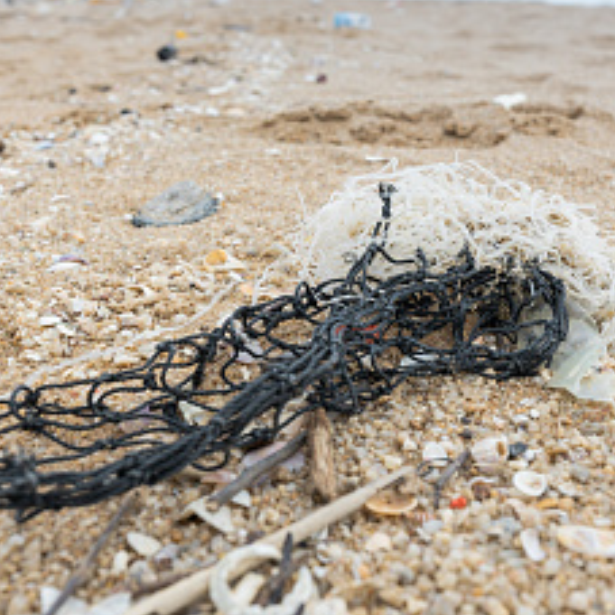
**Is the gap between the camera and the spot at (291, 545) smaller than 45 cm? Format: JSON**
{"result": true}

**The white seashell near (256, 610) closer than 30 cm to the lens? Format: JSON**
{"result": true}

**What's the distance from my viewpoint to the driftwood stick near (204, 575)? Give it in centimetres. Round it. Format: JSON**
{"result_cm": 20}

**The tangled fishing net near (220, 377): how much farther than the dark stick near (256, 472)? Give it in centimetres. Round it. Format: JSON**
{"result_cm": 5}

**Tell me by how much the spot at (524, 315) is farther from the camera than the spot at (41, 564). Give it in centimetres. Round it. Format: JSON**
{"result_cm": 9}

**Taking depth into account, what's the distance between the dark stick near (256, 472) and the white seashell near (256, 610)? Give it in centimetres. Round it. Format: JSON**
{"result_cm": 5}

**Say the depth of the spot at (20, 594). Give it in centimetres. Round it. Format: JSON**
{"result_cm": 20}

